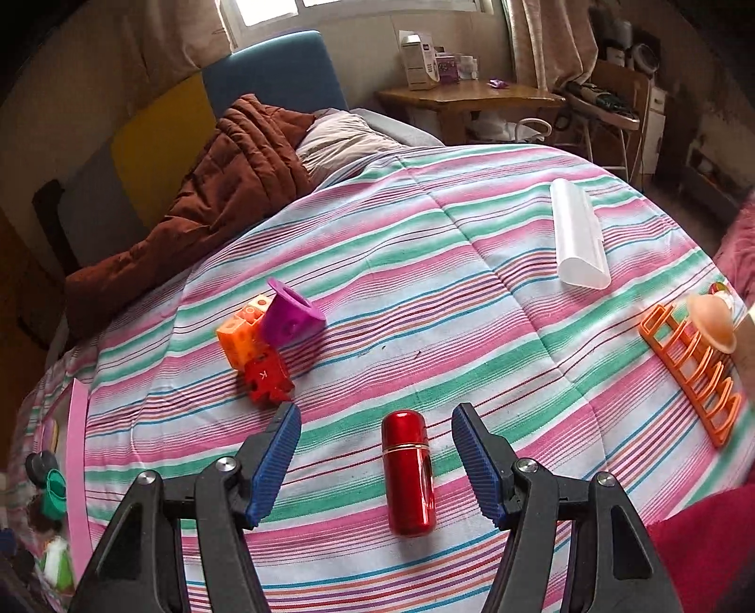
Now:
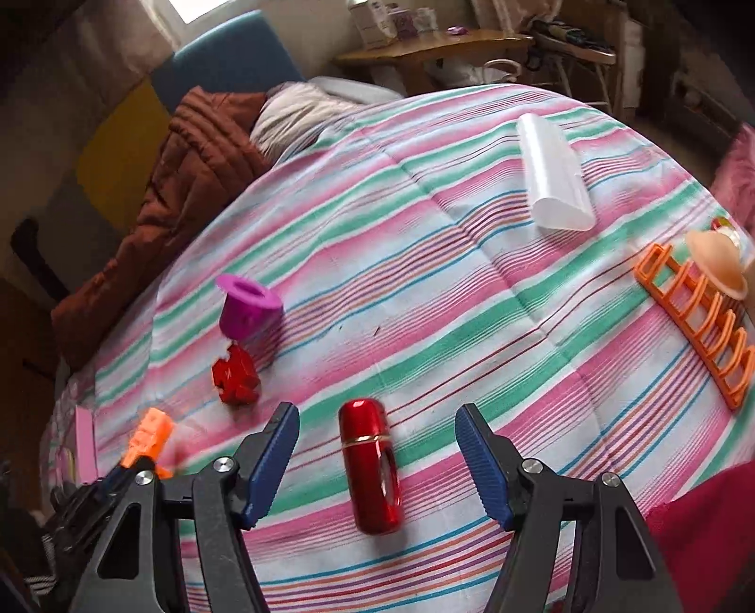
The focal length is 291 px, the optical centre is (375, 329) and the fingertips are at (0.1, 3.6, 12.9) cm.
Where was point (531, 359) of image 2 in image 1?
[551, 392]
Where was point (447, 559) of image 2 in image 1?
[466, 566]
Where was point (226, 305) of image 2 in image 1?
[271, 309]
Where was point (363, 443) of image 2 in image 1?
[405, 450]
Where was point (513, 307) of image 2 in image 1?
[537, 348]
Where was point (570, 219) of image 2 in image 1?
[589, 278]
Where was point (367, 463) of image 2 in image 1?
[407, 469]
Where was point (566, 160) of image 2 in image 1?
[590, 224]
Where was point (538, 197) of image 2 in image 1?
[565, 256]
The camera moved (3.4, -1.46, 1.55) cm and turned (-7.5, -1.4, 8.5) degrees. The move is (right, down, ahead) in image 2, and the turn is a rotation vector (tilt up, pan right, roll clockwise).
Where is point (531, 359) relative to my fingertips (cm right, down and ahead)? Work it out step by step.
Same point in image 1: (551, 392)
Lens distortion: too large to triangulate
Depth by eye ≈ 14.5 cm
Right of the camera ≈ 8.7 cm
Down from the camera ≈ 1.7 cm
Offset = (right, down, depth) - fingertips = (8.7, 1.7, 14.5) - (0.1, 3.6, 12.9) = (8.6, -1.9, 1.6) cm
Between the fingers? no
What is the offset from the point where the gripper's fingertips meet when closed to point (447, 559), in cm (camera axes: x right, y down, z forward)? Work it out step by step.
Same point in image 1: (466, 566)
Lens distortion: large, but it has little effect on this depth
Without the rotation = (466, 566) rotated by (7.5, 1.4, -8.5) degrees = (494, 496)
Disparity in y = 496 - 559 = -63 px
Pixels from centre = 496 - 329 = 167 px
Depth = (focal length · move down - pixels from centre · move ahead) / disparity = (291 · (-1.46) - 167 · 1.55) / (-63) = (-424.86 - 258.85) / (-63) = -683.71 / (-63) = 10.9 cm
Right of the camera ≈ 3.6 cm
Down from the camera ≈ 11.6 cm
Offset = (right, down, depth) - fingertips = (3.6, 11.6, 10.9) - (0.1, 3.6, 12.9) = (3.5, 8.0, -2.0) cm
Between the fingers? no
